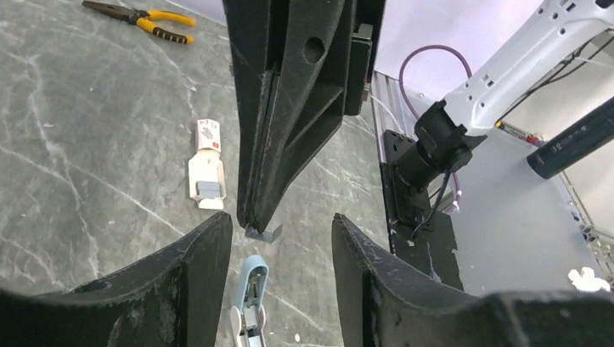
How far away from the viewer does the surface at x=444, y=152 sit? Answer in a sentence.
The surface at x=444, y=152 appears at a camera distance of 52.1 centimetres.
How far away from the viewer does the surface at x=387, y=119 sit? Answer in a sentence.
The surface at x=387, y=119 appears at a camera distance of 71.3 centimetres.
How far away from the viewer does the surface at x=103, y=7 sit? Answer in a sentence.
The surface at x=103, y=7 appears at a camera distance of 53.7 centimetres.
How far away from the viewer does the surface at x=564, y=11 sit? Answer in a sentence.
The surface at x=564, y=11 appears at a camera distance of 39.0 centimetres.
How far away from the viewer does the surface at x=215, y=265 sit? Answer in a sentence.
The surface at x=215, y=265 appears at a camera distance of 11.7 centimetres.
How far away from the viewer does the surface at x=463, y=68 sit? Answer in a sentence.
The surface at x=463, y=68 appears at a camera distance of 80.0 centimetres.
